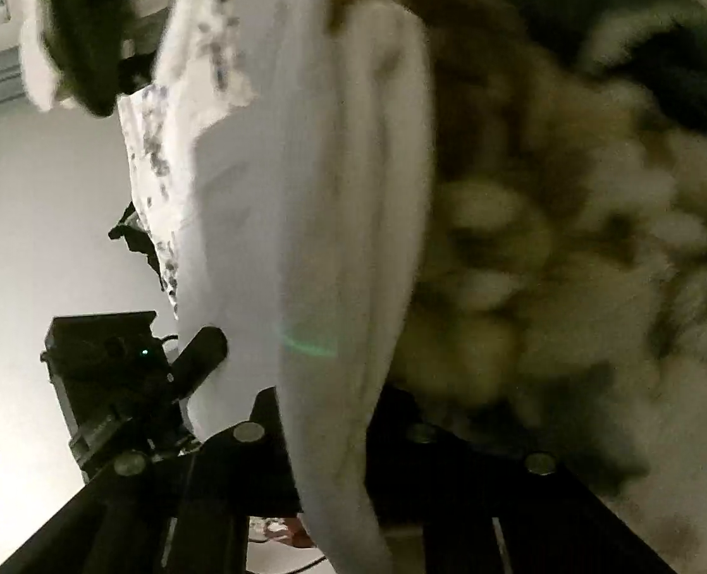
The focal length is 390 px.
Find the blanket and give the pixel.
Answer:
[621, 207]

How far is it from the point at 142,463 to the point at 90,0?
10.08 inches

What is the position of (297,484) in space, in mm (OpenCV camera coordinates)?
(-10, 39, 68)

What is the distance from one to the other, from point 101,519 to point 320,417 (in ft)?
0.164

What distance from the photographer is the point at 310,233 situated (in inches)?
2.83

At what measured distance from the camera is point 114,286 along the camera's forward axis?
50.40 inches

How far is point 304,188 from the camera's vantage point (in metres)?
0.070

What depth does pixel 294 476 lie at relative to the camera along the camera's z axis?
0.069 m

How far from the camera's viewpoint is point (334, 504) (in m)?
0.067

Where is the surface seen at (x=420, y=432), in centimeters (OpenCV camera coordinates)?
(1.5, 3.3, 8.2)

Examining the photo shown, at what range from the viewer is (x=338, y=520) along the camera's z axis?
0.066 metres

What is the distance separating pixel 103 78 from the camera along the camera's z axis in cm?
19.5

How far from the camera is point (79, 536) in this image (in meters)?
0.046
